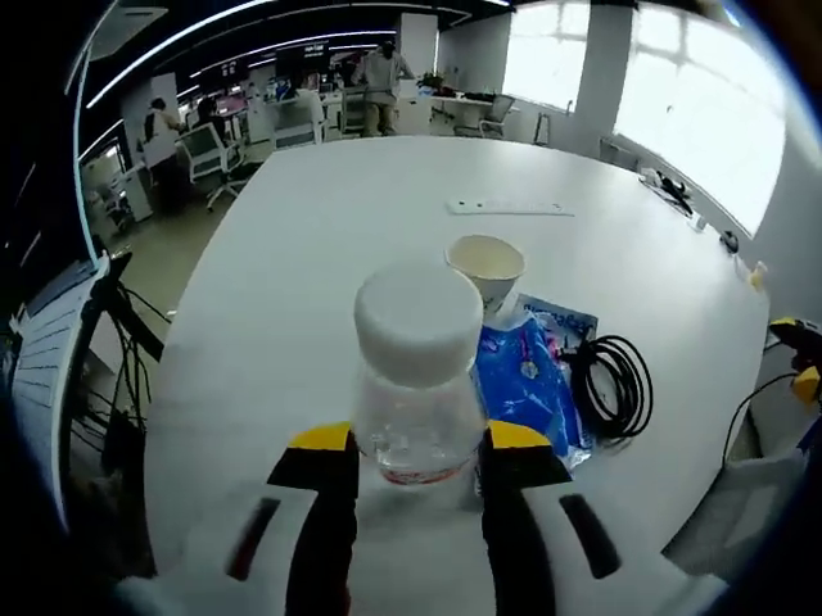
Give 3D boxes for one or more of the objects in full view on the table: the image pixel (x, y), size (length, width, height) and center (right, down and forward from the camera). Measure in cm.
- coiled black cable: [631, 412], [15.0, 11.2, 2.9], [22.1, 8.5, 21.4] cm

